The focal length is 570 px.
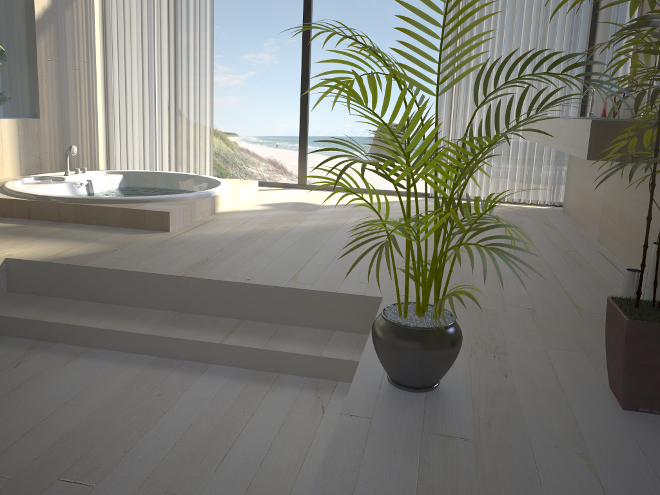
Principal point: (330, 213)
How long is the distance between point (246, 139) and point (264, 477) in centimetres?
1404

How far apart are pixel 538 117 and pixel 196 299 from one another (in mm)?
2701

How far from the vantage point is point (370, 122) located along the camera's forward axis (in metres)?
15.4

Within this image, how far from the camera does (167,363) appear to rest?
90.8 inches

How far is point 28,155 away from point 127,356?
3.13 m

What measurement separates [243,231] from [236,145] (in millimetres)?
11950

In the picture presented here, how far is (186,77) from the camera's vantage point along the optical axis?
17.9 feet

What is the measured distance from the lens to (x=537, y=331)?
6.89 feet

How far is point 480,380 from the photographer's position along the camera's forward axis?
169 cm

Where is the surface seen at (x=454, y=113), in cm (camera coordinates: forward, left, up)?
(504, -110, 88)

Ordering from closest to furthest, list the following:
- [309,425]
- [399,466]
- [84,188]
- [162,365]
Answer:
[399,466], [309,425], [162,365], [84,188]

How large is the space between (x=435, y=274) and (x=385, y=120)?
555 inches

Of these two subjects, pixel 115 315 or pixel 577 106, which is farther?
pixel 577 106

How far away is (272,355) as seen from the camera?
7.39 ft

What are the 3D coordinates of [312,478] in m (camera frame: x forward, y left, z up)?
(1.63, 0.05, -0.76)

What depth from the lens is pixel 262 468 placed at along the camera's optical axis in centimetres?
166

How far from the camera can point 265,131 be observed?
15340mm

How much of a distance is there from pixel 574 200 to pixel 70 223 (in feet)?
12.0

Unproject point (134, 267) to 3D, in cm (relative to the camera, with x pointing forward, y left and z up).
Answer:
(269, 92, -26)

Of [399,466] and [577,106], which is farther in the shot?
[577,106]

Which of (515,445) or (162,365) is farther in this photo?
(162,365)

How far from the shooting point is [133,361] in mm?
2312

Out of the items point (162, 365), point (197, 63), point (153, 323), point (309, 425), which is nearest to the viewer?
point (309, 425)
